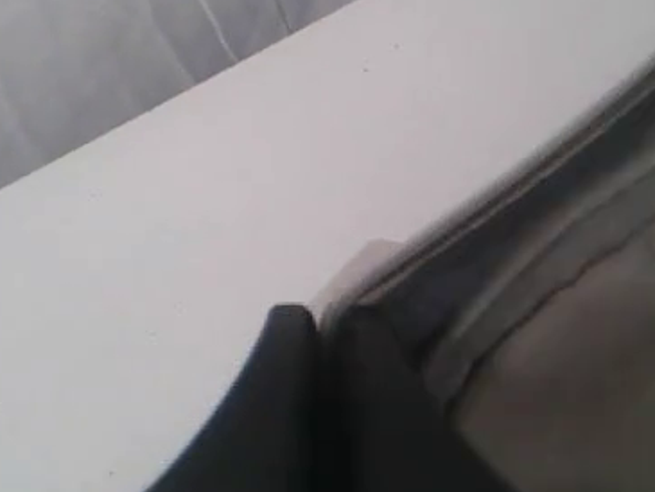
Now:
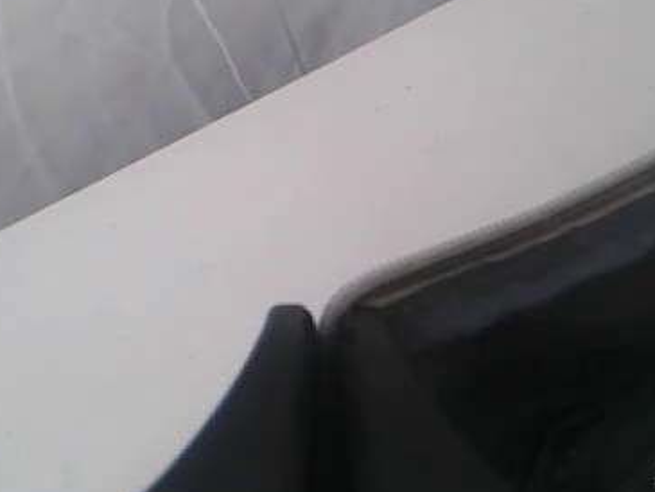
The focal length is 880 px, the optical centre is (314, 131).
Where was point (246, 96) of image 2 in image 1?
[232, 56]
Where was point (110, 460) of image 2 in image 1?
[96, 436]
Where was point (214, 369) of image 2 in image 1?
[201, 340]
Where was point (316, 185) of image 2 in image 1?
[304, 150]
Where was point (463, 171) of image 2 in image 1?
[455, 132]
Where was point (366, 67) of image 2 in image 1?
[354, 25]
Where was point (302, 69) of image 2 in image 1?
[288, 28]
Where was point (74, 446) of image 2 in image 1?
[59, 422]
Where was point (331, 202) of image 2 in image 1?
[319, 166]
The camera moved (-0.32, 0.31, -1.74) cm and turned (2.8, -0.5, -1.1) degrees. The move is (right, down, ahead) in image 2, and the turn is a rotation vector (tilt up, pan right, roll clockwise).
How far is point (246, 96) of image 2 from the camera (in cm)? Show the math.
In image 1: (232, 56)
Lens distortion: small
Without the rotation = (232, 56) rotated by (-2.8, 0.5, 1.1) degrees = (241, 98)
Parallax in x = 241 - 246 = -5 px, too small to triangulate
Depth by eye ≈ 72.2 cm
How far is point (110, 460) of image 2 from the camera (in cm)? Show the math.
In image 1: (96, 436)
Lens distortion: small
Without the rotation = (96, 436) rotated by (-2.8, 0.5, 1.1) degrees = (94, 480)
Parallax in y = 480 - 460 = 20 px
Pixels from centre = 480 - 131 = 349 px
Depth = (focal length · move down - pixels from centre · move ahead) / parallax = (880 · 0.31 - 349 · (-1.74)) / 20 = (272.8 - (-607.26)) / 20 = 880.06 / 20 = 44.0 cm
